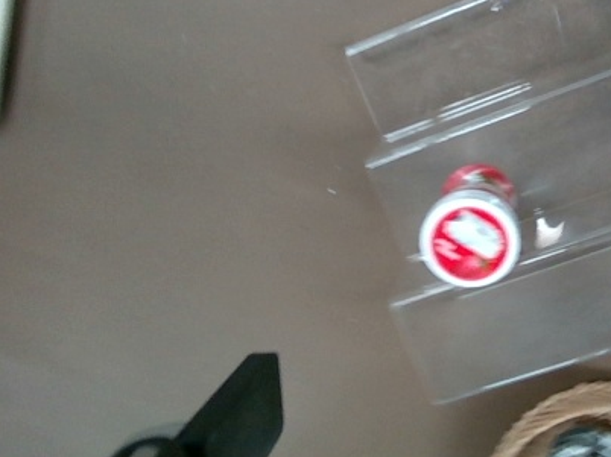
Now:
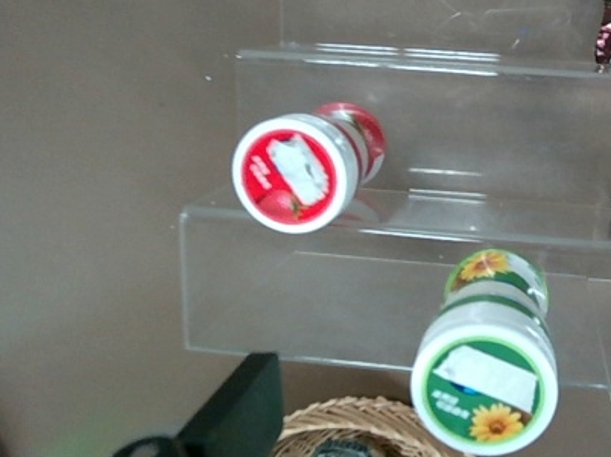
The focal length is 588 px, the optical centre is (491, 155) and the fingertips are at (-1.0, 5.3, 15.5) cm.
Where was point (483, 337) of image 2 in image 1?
out of view
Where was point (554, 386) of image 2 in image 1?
out of view
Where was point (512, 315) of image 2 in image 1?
out of view
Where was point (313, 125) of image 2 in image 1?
[470, 197]
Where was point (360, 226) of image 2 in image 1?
[528, 257]
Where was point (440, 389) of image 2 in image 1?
out of view
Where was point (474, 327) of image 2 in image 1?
out of view
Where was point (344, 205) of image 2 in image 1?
[519, 246]
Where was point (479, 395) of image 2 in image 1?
out of view
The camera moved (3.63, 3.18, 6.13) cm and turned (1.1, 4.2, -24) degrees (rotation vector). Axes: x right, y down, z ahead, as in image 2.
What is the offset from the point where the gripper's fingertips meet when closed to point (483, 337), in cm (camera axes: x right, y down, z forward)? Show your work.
Same point in image 1: out of view, so can't triangulate
Estimated depth: about 21.2 cm
Right of the camera = (x - centre x) * depth / focal length = (483 - 491) * 21.2 / 588 = -0.3 cm
Down from the camera = (y - centre y) * depth / focal length = (337 - 155) * 21.2 / 588 = 6.6 cm
Offset = (right, down, depth) - fingertips = (-0.3, 6.6, 21.2) - (-1.0, 5.3, 15.5) = (0.7, 1.3, 5.7) cm
Would the fingertips close on that exact spot? no
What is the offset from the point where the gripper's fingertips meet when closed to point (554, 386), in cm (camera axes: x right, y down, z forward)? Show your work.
Same point in image 1: out of view, so can't triangulate
Estimated depth: about 21.3 cm
Right of the camera = (x - centre x) * depth / focal length = (554 - 491) * 21.3 / 588 = 2.3 cm
Down from the camera = (y - centre y) * depth / focal length = (386 - 155) * 21.3 / 588 = 8.4 cm
Offset = (right, down, depth) - fingertips = (2.3, 8.4, 21.3) - (-1.0, 5.3, 15.5) = (3.3, 3.1, 5.8) cm
Would the fingertips close on that exact spot? no
